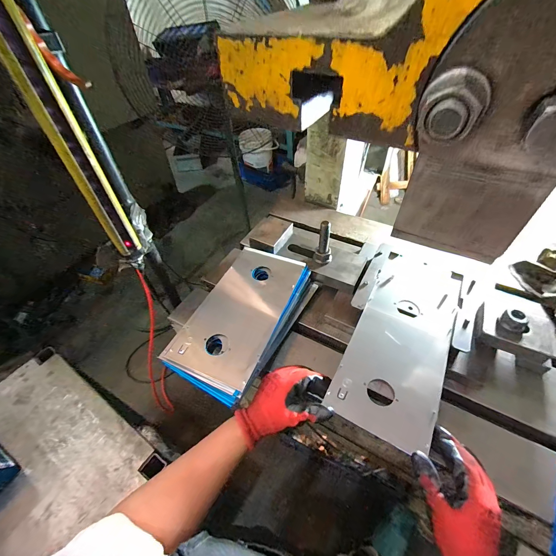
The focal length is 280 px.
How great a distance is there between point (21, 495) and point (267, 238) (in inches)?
27.74

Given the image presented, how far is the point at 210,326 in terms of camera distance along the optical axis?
489 millimetres

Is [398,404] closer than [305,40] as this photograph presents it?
No

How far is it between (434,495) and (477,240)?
0.341 meters

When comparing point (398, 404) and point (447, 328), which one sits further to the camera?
point (447, 328)

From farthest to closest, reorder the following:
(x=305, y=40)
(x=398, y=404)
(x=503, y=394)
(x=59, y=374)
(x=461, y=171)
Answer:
(x=59, y=374) → (x=503, y=394) → (x=398, y=404) → (x=461, y=171) → (x=305, y=40)

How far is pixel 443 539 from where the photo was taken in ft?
1.051

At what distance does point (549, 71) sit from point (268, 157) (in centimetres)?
259.8

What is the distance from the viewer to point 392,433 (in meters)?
0.377

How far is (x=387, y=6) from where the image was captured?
0.193 meters

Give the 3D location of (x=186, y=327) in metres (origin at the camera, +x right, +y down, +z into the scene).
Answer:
(-0.161, 0.087, 0.489)

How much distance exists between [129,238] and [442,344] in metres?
0.555

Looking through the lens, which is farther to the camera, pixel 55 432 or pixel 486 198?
pixel 55 432

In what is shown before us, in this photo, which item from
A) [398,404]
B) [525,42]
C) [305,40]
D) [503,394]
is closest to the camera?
[525,42]

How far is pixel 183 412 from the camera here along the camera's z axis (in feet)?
4.175

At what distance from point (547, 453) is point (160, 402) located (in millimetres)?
1314

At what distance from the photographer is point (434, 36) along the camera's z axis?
0.160 meters

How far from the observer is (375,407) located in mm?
400

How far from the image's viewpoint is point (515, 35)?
5.72 inches

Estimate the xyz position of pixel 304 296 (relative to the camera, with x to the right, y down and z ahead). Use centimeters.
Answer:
(5.5, 3.8, 57.1)

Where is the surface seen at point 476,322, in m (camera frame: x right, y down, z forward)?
(0.351, 0.078, 0.493)

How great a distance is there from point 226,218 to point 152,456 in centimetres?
181.4

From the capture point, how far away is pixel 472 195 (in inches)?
14.74
